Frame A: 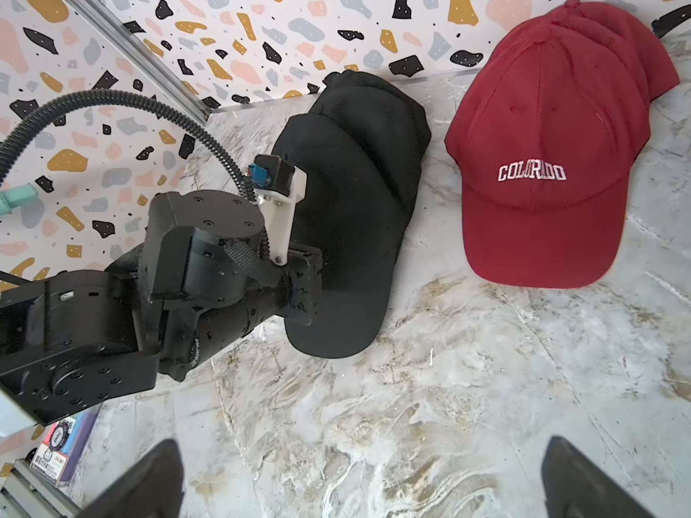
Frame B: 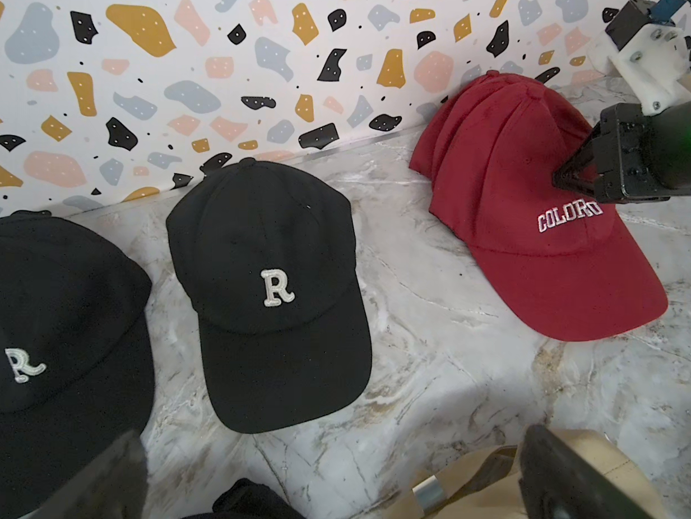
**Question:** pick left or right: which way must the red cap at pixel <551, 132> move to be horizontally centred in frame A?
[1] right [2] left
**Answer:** [2]

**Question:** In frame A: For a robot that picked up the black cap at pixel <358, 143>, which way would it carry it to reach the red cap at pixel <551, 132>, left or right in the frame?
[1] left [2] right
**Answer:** [2]

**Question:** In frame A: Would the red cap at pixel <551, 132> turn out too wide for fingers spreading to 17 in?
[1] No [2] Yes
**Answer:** [1]

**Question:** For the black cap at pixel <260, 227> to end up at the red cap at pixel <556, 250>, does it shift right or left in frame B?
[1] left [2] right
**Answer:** [2]

